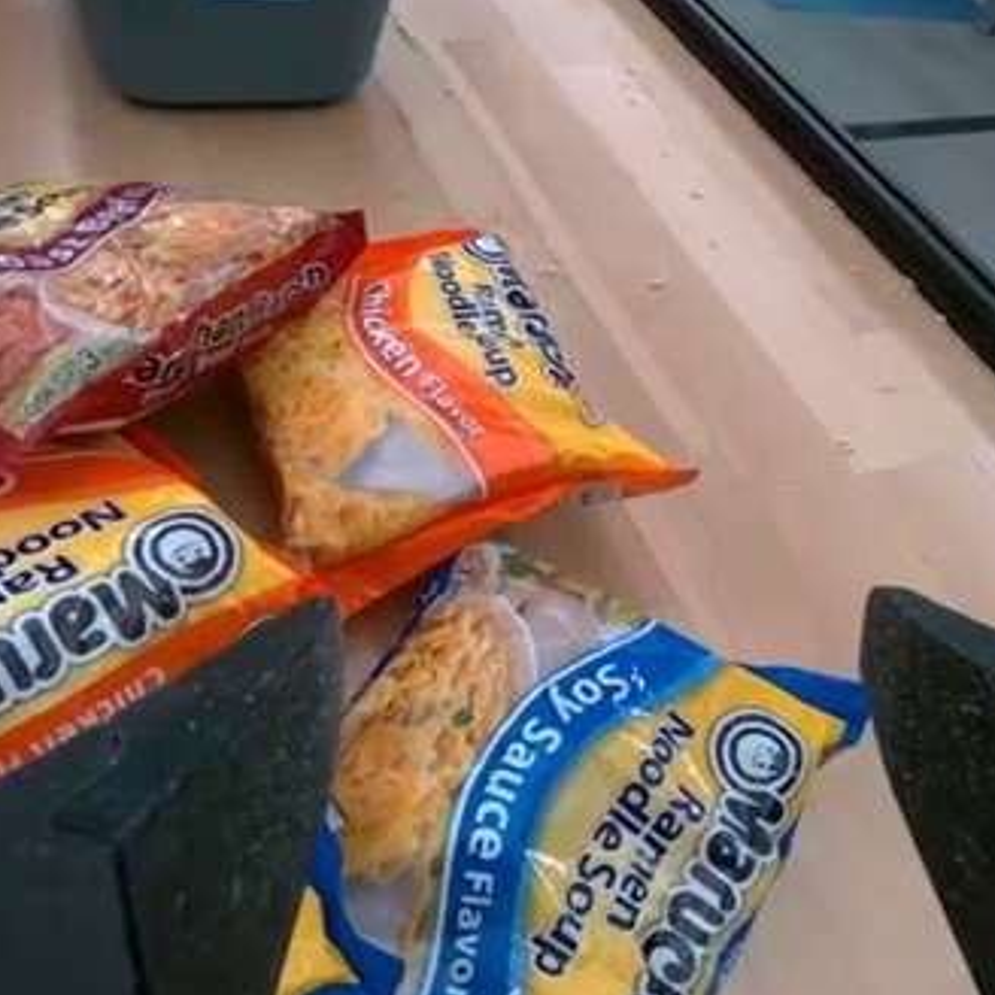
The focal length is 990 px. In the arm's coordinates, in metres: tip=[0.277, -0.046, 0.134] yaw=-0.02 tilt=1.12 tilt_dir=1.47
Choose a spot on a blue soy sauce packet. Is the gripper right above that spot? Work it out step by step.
Blue soy sauce packet: pixel (599, 805)
Spot straight below the gripper: (472, 957)
Error right in the picture ≈ 0.025 m
Error up in the picture ≈ 0.031 m
Picture right, in the arm's axes = (cos(yaw), sin(yaw)) = (cos(-0.02), sin(-0.02)) = (1.000, -0.020)
Picture up, in the arm's axes = (-sin(yaw), cos(yaw)) = (0.020, 1.000)
Move = error right × picture right + error up × picture up = 0.025 × (1.000, -0.020) + 0.031 × (0.020, 1.000) = (0.026, 0.030) m
New position = tip + move = (0.277, -0.046) + (0.026, 0.030) = (0.303, -0.016) m
Distance to move = √(0.026² + 0.030²) = 0.040 m
Lined up (within 0.02 m)? 0.040 ≥ 0.02, so no
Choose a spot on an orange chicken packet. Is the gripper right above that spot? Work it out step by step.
Orange chicken packet: pixel (420, 395)
Spot straight below the gripper: (472, 957)
Error right in the picture ≈ -0.020 m
Error up in the picture ≈ 0.136 m
Picture right, in the arm's axes = (cos(yaw), sin(yaw)) = (cos(-0.02), sin(-0.02)) = (1.000, -0.020)
Picture up, in the arm's axes = (-sin(yaw), cos(yaw)) = (0.020, 1.000)
Move = error right × picture right + error up × picture up = -0.020 × (1.000, -0.020) + 0.136 × (0.020, 1.000) = (-0.017, 0.136) m
New position = tip + move = (0.277, -0.046) + (-0.017, 0.136) = (0.260, 0.090) m
Distance to move = √((-0.017)² + 0.136²) = 0.137 m
Lined up (within 0.02 m)? 0.137 ≥ 0.02, so no
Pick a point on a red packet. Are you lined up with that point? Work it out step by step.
Red packet: pixel (25, 301)
Spot straight below the gripper: (472, 957)
Error right in the picture ≈ -0.113 m
Error up in the picture ≈ 0.125 m
Picture right, in the arm's axes = (cos(yaw), sin(yaw)) = (cos(-0.02), sin(-0.02)) = (1.000, -0.020)
Picture up, in the arm's axes = (-sin(yaw), cos(yaw)) = (0.020, 1.000)
Move = error right × picture right + error up × picture up = -0.113 × (1.000, -0.020) + 0.125 × (0.020, 1.000) = (-0.111, 0.127) m
New position = tip + move = (0.277, -0.046) + (-0.111, 0.127) = (0.166, 0.081) m
Distance to move = √((-0.111)² + 0.127²) = 0.169 m
Lined up (within 0.02 m)? 0.169 ≥ 0.02, so no
